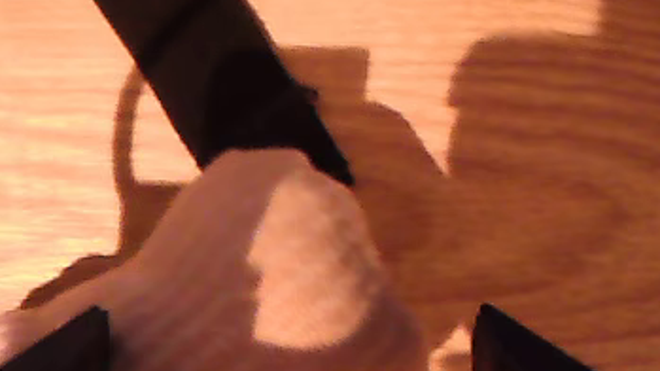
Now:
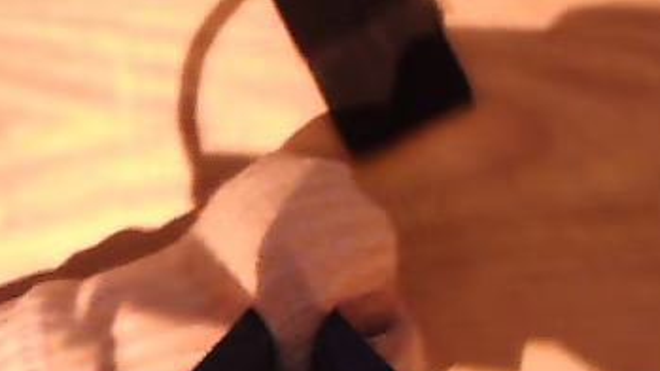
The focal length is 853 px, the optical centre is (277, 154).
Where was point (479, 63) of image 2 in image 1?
[355, 150]
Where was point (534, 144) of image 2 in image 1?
[415, 227]
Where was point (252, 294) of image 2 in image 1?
moved
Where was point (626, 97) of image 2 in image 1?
[496, 178]
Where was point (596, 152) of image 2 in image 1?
[473, 231]
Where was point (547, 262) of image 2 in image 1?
[435, 339]
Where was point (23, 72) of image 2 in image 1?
out of view
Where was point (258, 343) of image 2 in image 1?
on the gripper
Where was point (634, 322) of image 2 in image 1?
out of view
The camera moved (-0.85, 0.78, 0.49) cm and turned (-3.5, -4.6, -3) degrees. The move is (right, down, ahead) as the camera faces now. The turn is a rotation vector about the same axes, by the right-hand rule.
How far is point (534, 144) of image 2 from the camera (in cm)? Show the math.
Match in image 1: (415, 227)
Lens distortion: small
Corrected for the turn = (415, 227) rotated by (3.5, 4.6, 3) degrees = (483, 184)
Disparity in x = 483 - 534 = -51 px
Pixels from centre = 483 - 277 = 206 px
Depth = (focal length * move right - pixels from centre * move ahead) / disparity = (853 * (-0.85) - 206 * 0.49) / (-51) = (-725.05 - 100.94) / (-51) = -825.99 / (-51) = 16.2 cm
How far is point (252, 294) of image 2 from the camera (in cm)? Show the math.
Match in image 1: it moved, so can't triangulate
Estimated depth ~ 12.0 cm
